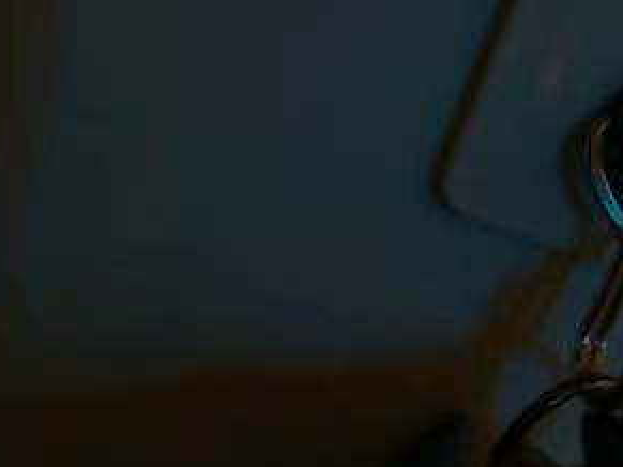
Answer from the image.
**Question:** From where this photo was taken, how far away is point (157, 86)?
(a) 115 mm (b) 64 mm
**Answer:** (a)

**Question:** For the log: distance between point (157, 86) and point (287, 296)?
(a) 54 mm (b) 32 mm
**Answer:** (b)

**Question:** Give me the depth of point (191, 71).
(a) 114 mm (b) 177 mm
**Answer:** (a)

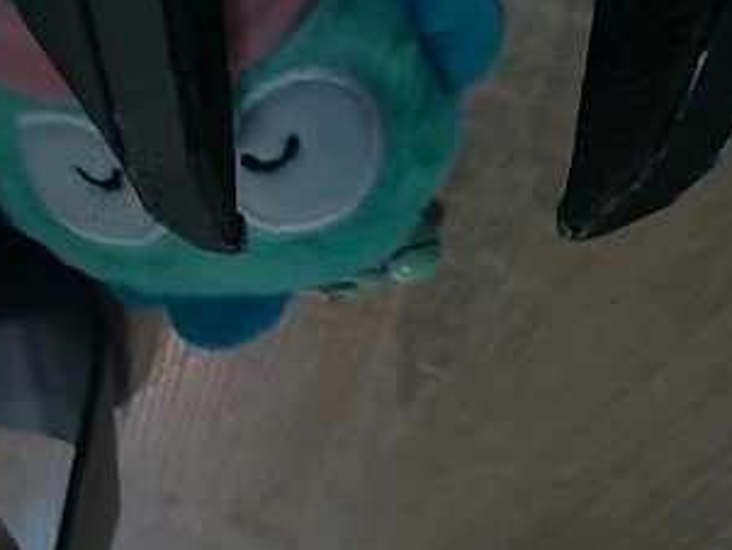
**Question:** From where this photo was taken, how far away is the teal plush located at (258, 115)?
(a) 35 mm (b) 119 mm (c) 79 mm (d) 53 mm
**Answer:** (b)

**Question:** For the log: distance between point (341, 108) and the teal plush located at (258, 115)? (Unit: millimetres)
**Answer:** 11 mm

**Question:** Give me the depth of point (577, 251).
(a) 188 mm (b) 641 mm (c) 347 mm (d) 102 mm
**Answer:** (a)

